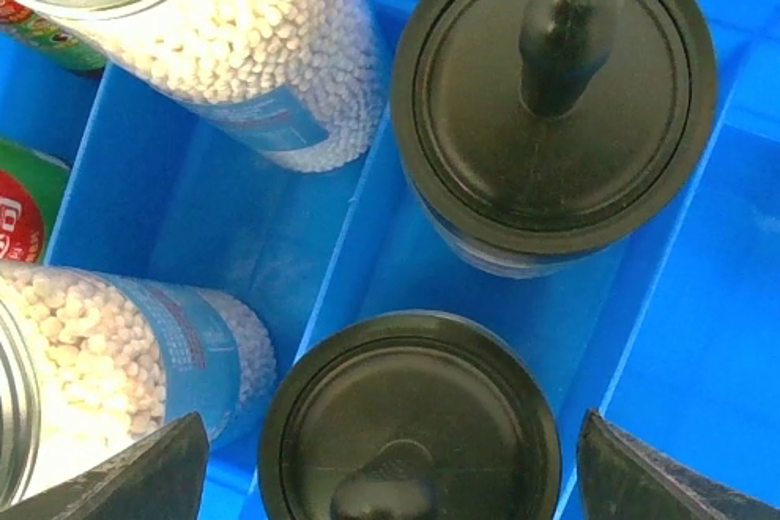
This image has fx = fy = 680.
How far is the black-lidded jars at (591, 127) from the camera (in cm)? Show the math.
True size ≈ 6.0 cm
Opposite edges: (394, 127), (713, 127)
Apparent size = 713 - 394 = 319 px
Depth = focal length × true size / apparent size = 680 × 6.0 / 319 = 12.8 cm
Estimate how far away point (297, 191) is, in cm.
24.7
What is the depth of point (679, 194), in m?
0.179
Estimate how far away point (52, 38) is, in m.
0.211
